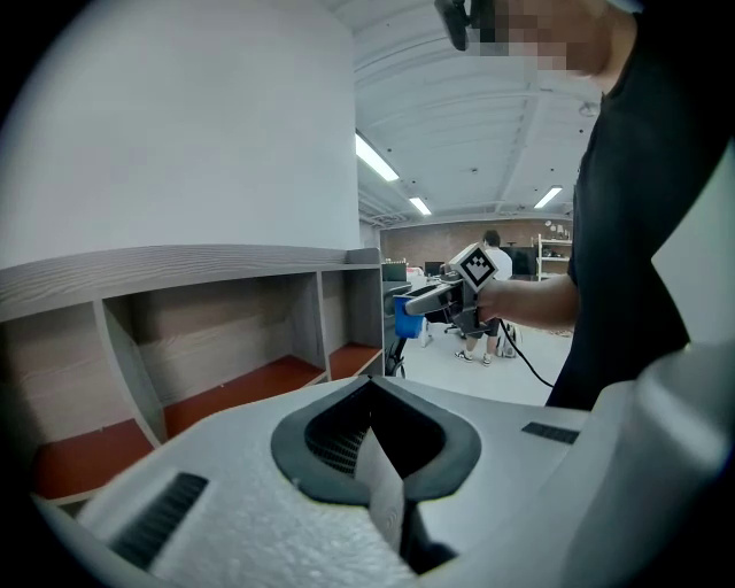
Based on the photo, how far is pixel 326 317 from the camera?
52.4cm

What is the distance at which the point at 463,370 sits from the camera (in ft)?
6.27

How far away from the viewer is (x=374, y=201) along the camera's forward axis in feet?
12.81

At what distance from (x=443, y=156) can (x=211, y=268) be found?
3.23 m

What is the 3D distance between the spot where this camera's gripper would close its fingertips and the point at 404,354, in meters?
2.54

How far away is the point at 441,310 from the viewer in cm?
34.4

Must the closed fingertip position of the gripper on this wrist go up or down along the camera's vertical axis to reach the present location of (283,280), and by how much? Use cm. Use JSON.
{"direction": "up", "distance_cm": 7.9}

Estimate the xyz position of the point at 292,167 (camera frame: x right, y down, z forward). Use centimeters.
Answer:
(-20.2, -33.3, 38.1)

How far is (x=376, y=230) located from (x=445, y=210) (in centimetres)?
199.8

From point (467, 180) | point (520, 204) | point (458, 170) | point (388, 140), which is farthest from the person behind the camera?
point (520, 204)

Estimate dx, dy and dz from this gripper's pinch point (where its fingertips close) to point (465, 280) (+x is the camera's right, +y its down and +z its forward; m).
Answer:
(0.161, -0.073, 0.166)

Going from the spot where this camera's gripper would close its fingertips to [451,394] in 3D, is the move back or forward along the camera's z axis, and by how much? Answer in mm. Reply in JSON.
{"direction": "back", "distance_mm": 29}

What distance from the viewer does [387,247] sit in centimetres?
508.6

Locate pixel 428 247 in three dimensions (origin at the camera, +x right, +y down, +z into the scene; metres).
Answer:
(1.716, -1.262, 4.659)

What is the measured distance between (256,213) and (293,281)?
0.18 meters

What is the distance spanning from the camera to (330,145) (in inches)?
19.21

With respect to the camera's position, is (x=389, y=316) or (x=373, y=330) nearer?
(x=373, y=330)

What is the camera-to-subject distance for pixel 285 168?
1.197 ft

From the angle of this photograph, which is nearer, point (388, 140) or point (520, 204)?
point (388, 140)

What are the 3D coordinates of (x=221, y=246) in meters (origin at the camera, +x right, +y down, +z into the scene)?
(-0.272, -0.085, 0.258)

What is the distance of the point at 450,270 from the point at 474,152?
302.2 cm

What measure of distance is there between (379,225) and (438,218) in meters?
1.66

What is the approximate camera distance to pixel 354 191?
0.62 m

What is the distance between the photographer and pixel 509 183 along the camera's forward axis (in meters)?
2.40

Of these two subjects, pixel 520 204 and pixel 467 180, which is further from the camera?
pixel 520 204

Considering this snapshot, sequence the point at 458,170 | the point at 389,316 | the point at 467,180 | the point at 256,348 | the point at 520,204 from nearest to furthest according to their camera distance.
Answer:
1. the point at 256,348
2. the point at 389,316
3. the point at 458,170
4. the point at 467,180
5. the point at 520,204

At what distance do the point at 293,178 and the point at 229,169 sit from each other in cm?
17.0
